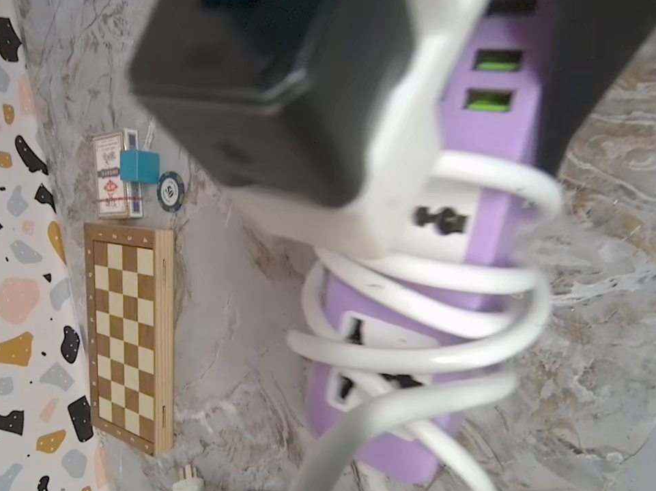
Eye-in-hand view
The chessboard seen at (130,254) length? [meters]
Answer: 0.235
